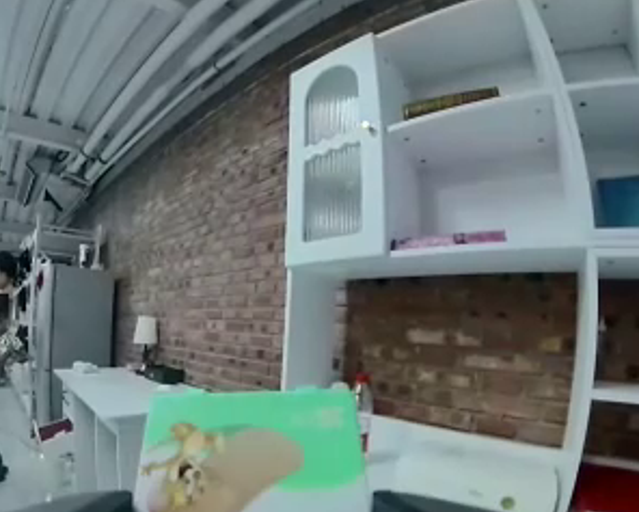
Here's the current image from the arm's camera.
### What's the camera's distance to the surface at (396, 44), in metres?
0.923 metres.

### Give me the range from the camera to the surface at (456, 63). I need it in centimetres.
97.1 centimetres.

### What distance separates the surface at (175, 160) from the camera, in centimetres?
210.7 centimetres.

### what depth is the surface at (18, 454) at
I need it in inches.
56.9 inches.

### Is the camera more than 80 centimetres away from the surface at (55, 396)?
Yes.

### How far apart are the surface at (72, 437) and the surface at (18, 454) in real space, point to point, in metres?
0.857 metres.

